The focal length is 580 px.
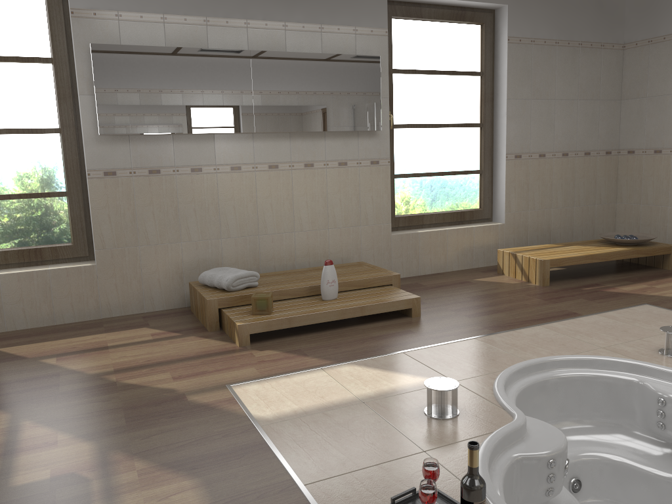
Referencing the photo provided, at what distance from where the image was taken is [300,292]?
4.03 metres

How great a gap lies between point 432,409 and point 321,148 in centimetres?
277

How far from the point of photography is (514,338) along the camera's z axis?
11.4ft

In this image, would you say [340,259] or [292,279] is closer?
[292,279]

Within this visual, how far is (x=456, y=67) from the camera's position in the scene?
5.40m

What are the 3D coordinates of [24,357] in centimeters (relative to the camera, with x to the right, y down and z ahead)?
(-183, 62, 343)

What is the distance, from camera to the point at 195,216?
14.4 feet

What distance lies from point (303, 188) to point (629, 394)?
2786 mm

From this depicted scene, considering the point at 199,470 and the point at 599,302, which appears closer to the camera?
the point at 199,470

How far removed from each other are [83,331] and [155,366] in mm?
1001

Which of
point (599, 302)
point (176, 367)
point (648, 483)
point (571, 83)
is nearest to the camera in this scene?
point (648, 483)

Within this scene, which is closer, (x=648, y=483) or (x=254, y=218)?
(x=648, y=483)

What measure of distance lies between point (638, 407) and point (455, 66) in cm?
353

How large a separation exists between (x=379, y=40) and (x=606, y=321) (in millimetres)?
2818

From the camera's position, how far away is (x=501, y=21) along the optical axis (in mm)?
5418

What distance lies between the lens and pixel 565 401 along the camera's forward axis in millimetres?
3049

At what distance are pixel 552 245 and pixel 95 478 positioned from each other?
4.48 m

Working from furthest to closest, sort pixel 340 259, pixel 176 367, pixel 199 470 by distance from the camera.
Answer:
1. pixel 340 259
2. pixel 176 367
3. pixel 199 470

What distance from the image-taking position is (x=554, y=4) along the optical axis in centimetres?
554

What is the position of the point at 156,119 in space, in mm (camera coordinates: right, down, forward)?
(-1267, -933, 4107)

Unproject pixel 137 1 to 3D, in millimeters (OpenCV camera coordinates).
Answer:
(-1375, -1734, 4031)

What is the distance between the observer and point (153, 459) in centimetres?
220

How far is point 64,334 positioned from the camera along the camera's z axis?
3.86m
